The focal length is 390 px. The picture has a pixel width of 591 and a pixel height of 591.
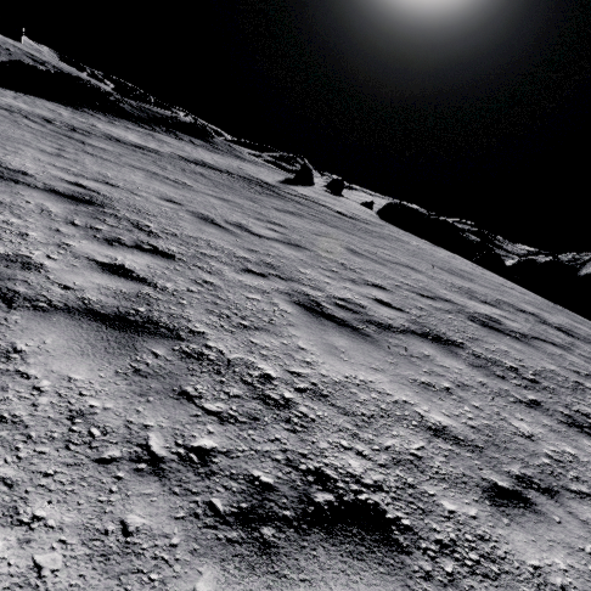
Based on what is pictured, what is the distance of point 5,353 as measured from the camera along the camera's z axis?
90.9 inches

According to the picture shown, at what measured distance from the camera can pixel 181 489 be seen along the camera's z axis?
1.78 meters

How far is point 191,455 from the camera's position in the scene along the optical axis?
2.00 meters

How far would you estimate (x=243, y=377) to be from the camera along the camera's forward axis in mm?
2902

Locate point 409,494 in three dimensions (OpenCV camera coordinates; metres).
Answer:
(0.69, 1.21, 2.25)

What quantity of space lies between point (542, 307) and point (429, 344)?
10.1 meters

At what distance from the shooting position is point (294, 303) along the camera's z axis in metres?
4.98

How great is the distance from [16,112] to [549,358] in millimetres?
18559

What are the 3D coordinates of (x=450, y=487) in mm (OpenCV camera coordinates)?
(1023, 1265, 2441)

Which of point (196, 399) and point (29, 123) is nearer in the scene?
point (196, 399)

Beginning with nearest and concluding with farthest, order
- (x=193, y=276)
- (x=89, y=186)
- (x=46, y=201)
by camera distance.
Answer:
(x=193, y=276) < (x=46, y=201) < (x=89, y=186)

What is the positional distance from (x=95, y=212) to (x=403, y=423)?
5259mm

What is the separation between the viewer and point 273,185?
21412mm

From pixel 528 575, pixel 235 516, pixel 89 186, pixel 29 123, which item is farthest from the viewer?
pixel 29 123

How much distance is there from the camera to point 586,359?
7.53m

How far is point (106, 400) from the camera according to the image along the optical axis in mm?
2197

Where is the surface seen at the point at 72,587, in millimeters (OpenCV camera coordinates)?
(-762, 1002, 1269)

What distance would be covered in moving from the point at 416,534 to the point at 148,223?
5814 mm

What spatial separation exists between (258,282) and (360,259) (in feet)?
16.0

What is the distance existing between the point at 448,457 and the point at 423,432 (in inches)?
11.0

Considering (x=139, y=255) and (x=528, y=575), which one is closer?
(x=528, y=575)

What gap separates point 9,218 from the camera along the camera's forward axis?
4470mm
